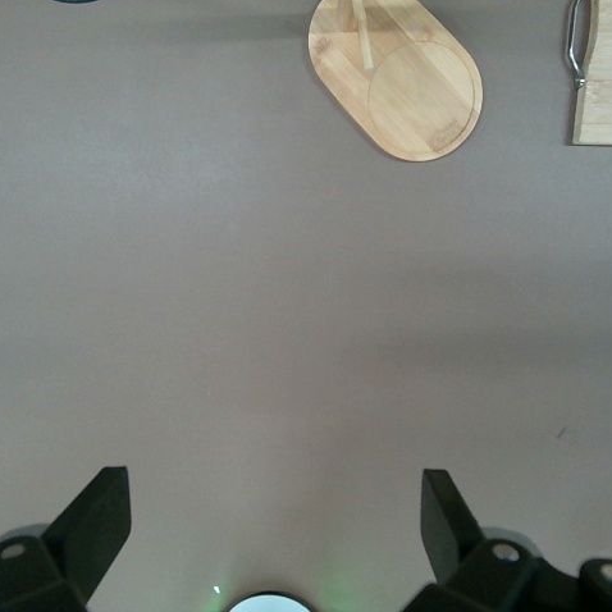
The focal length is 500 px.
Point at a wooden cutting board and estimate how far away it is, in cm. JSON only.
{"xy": [409, 83], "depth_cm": 55.2}
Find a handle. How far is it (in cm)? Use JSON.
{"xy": [574, 22], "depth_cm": 54.3}
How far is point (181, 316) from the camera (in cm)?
61.6
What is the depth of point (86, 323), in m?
0.619
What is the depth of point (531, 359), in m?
0.621
